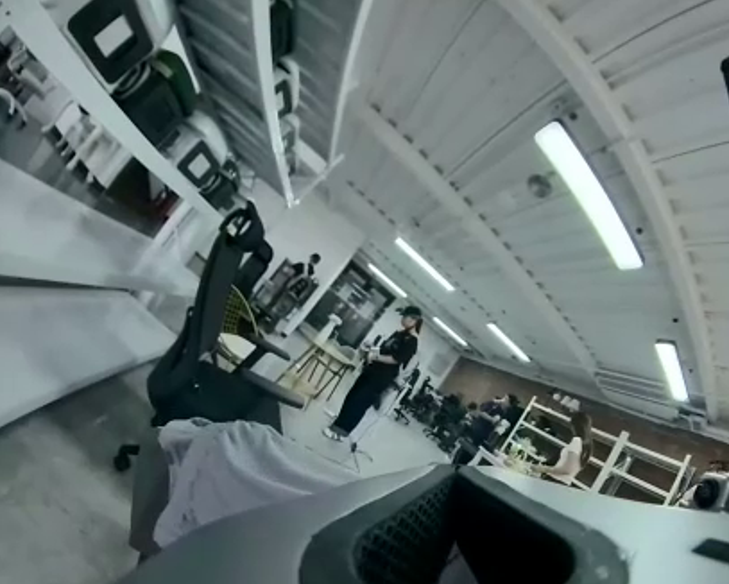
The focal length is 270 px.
For the spot at pixel (667, 194) versus the spot at pixel (471, 111), closer to the camera is the spot at pixel (667, 194).
Looking through the camera, the spot at pixel (482, 113) is about 1.9 m away.
Seen from the camera, of the spot at pixel (475, 156) and the spot at pixel (448, 321) the further one is the spot at pixel (448, 321).
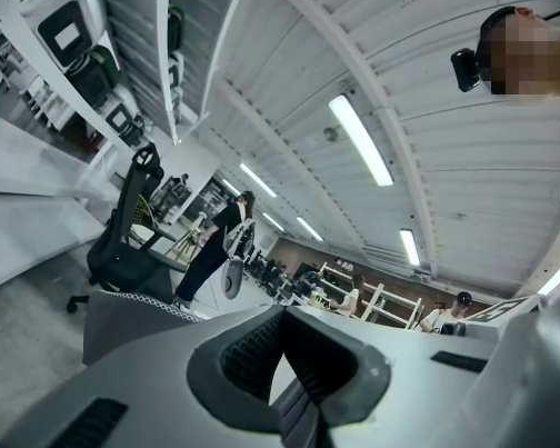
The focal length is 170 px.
For the spot at pixel (305, 161) versus the spot at pixel (390, 192), closer to the camera is the spot at pixel (390, 192).
Looking through the camera, the spot at pixel (221, 76) is about 2.2 m away.
Seen from the camera, of the spot at pixel (212, 192) and the spot at pixel (329, 97) the further one is the spot at pixel (212, 192).
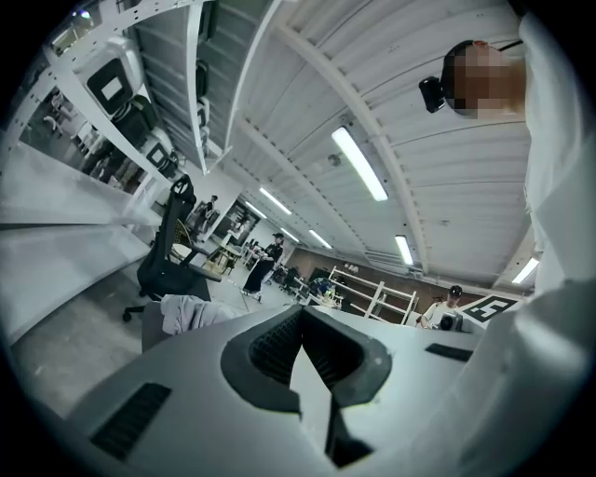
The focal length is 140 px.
For the spot at pixel (271, 124) versus the spot at pixel (311, 183), closer to the camera is the spot at pixel (271, 124).
Looking through the camera, the spot at pixel (386, 238) is about 3.4 m away.
Seen from the camera, of the spot at pixel (348, 143) and the spot at pixel (209, 197) the further one is the spot at pixel (209, 197).
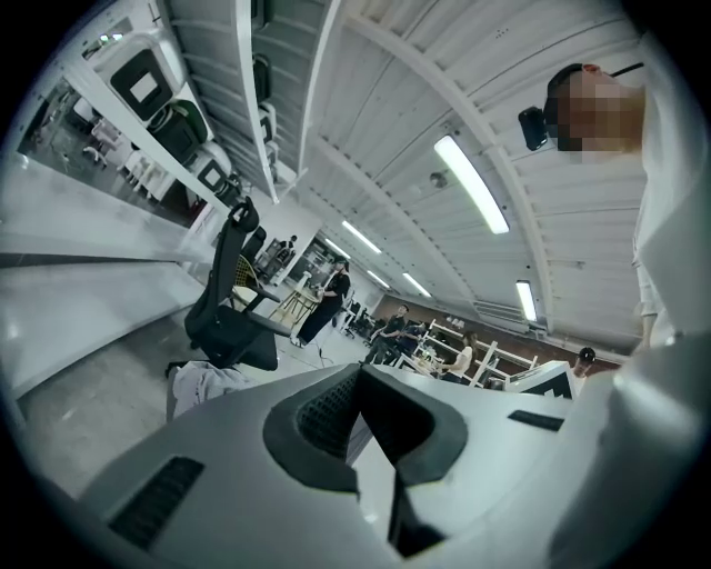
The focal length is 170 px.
For the spot at pixel (446, 309) versus the spot at pixel (446, 260), closer to the camera is the spot at pixel (446, 260).
Looking through the camera, the spot at pixel (223, 257) is about 0.7 m away.
